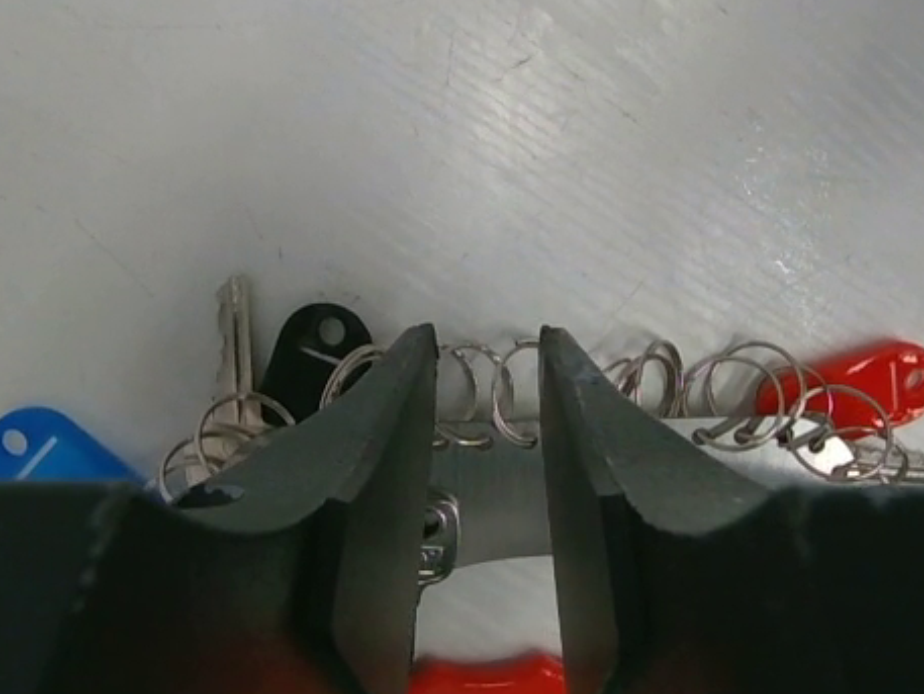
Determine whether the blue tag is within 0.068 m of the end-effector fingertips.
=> no
